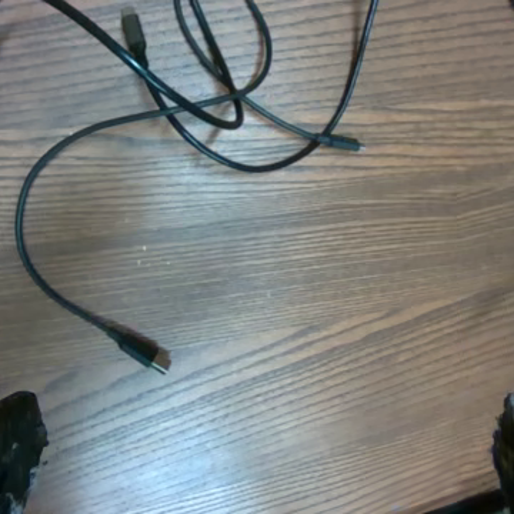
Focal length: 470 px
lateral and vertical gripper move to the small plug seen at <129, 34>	left by 0.095 m, up by 0.070 m
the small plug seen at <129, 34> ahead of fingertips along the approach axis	0.260 m
